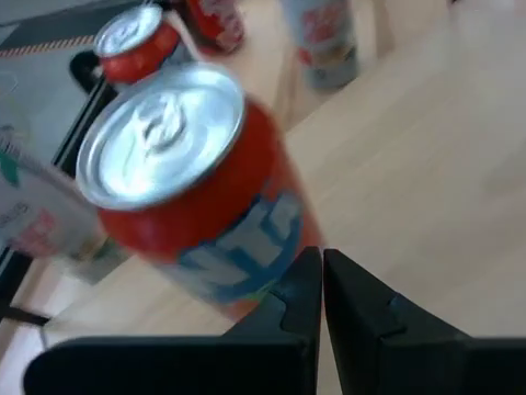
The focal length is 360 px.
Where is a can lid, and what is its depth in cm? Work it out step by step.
Location: (162, 133)
Endpoints: (80, 189), (238, 84)
Size in the image = √((238 - 80)² + (189 - 84)²) = 190 px
Real size ≈ 5.6 cm
Distance from the camera = focal length × real size / size in the image = 360 × 5.6 / 190 = 10.6 cm
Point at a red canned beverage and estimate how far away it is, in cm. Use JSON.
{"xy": [212, 18], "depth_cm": 38.1}
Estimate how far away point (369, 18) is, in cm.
39.2
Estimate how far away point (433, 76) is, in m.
0.26
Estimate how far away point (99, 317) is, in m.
0.22
